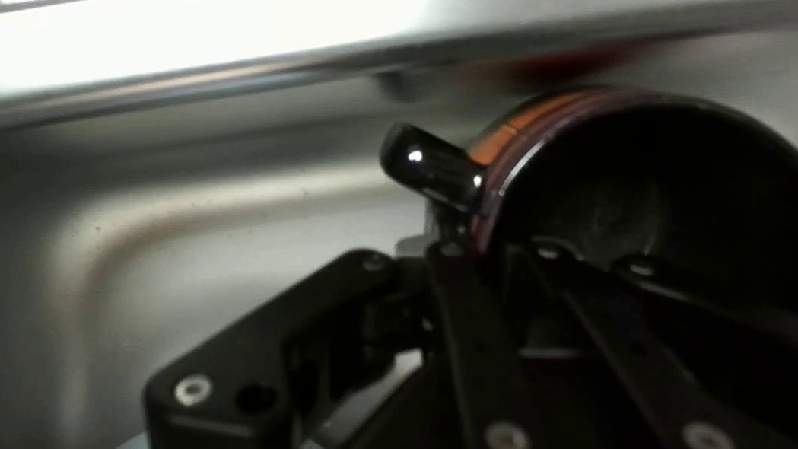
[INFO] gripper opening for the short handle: 1.6 cm
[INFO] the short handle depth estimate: 14.8 cm
